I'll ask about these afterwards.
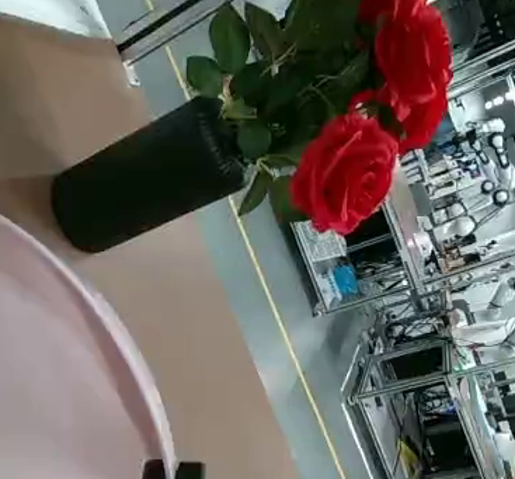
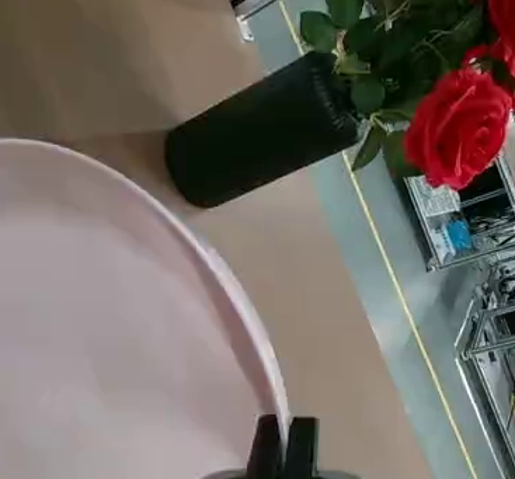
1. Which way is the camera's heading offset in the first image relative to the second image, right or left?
right
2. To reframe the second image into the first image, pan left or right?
right
